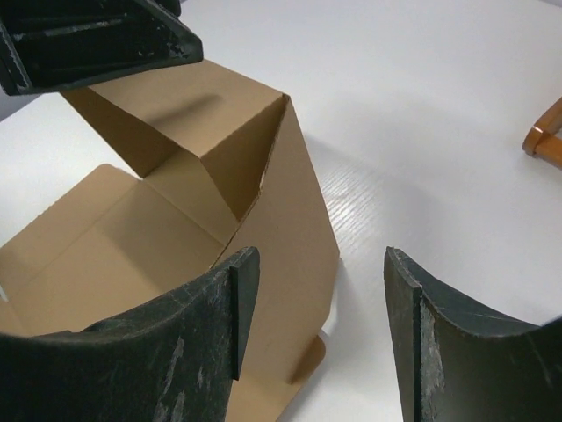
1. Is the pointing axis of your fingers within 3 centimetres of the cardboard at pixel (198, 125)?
No
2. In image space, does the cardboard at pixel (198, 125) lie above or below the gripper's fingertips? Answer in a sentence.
In the 2D image, the cardboard at pixel (198, 125) is above the gripper's fingertips.
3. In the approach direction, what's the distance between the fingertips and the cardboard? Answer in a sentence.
The gripper's remaining advance to be level with the cardboard is 7.9 centimetres.
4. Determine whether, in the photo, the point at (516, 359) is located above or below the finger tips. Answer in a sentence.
In the photo, the point at (516, 359) is below the finger tips.
